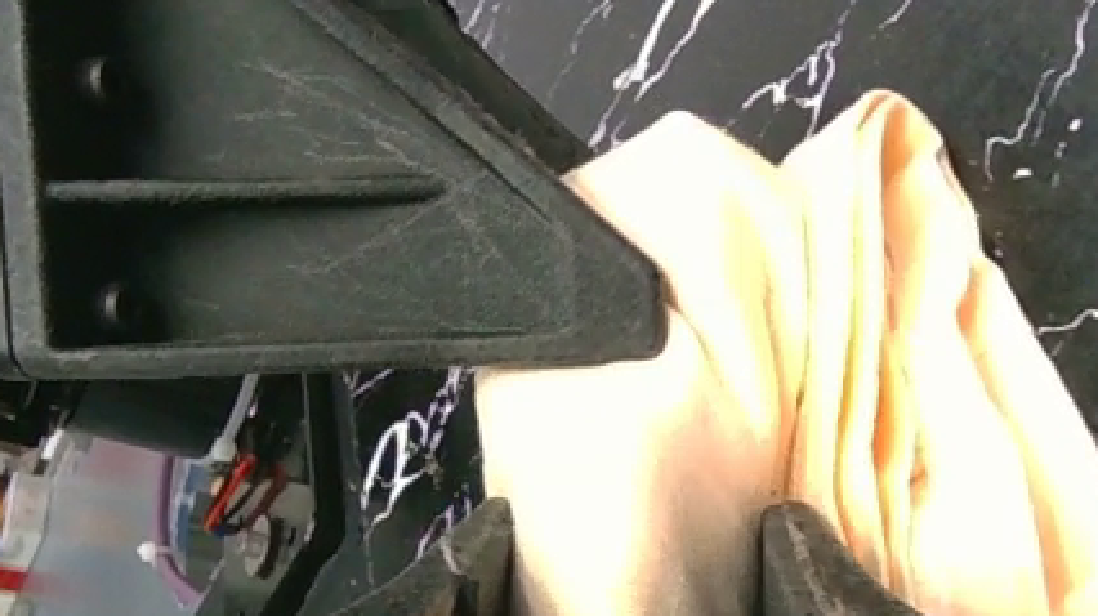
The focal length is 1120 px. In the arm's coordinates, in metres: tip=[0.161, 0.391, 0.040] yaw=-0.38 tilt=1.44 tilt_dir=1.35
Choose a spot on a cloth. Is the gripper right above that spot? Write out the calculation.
Cloth: pixel (854, 393)
Spot straight below the gripper: (641, 525)
Gap right in the image ~ 0.030 m
Gap up in the image ~ 0.011 m
Image right, in the arm's axes = (cos(yaw), sin(yaw)) = (cos(-0.38), sin(-0.38)) = (0.929, -0.371)
Image up, in the arm's axes = (-sin(yaw), cos(yaw)) = (0.371, 0.929)
Move = gap right * image right + gap up * image up = 0.030 * (0.929, -0.371) + 0.011 * (0.371, 0.929) = (0.032, -0.001) m
New position = tip + move = (0.161, 0.391) + (0.032, -0.001) = (0.193, 0.390) m
Length of the move = sqrt(0.032**2 + (-0.001)**2) = 0.032 m
Lined up (within 0.02 m)? 0.032 >= 0.02, so no
